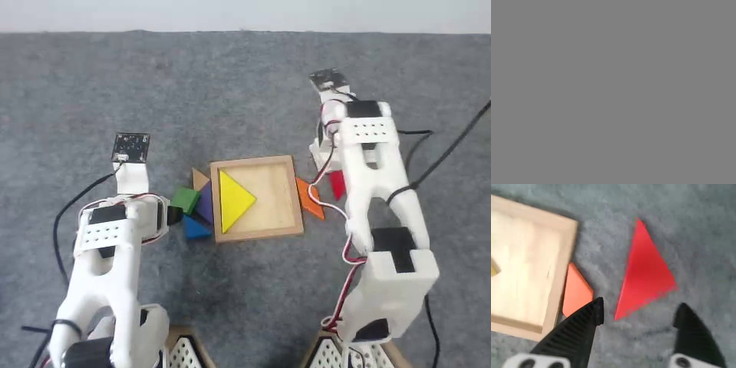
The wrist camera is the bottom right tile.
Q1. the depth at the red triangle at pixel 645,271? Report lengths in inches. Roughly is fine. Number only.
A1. 6

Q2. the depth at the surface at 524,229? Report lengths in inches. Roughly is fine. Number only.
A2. 6

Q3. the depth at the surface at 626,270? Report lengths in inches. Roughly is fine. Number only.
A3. 6

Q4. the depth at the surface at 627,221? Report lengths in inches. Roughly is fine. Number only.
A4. 6

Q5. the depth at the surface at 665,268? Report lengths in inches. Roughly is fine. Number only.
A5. 6

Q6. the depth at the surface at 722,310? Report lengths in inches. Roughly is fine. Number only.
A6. 7

